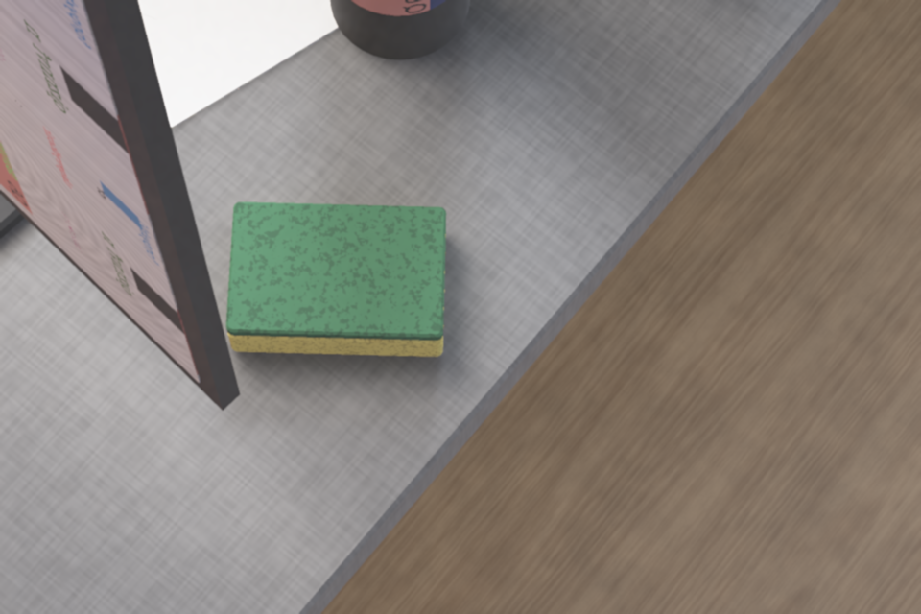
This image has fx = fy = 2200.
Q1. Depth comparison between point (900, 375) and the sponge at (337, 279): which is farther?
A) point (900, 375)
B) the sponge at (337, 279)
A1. A

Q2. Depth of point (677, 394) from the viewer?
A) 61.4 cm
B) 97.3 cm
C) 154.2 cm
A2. C

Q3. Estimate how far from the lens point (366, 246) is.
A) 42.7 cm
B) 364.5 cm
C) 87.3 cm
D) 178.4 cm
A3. C

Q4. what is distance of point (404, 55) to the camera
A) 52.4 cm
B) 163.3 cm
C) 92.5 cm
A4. C

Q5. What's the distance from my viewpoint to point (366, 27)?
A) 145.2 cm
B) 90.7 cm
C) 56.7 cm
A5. B

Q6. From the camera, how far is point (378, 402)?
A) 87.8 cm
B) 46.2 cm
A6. A

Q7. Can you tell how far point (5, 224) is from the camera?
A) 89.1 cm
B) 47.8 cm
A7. A

